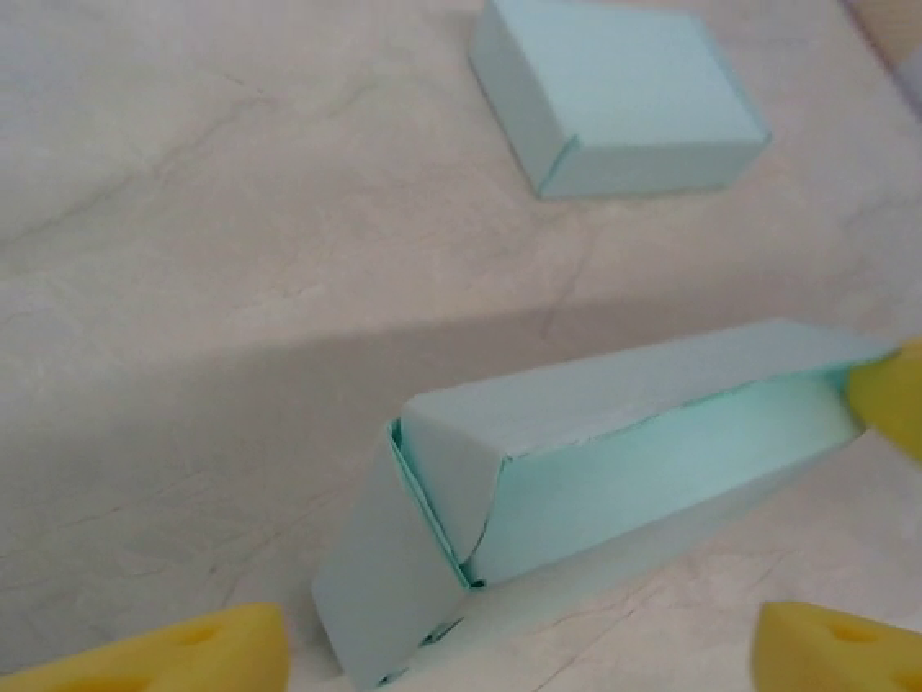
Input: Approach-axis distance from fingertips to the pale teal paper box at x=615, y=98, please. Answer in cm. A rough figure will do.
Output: 30
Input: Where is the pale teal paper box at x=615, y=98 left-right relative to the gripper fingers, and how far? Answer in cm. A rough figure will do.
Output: right 5
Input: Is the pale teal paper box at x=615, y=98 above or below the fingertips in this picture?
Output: above
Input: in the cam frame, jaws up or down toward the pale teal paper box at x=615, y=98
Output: up
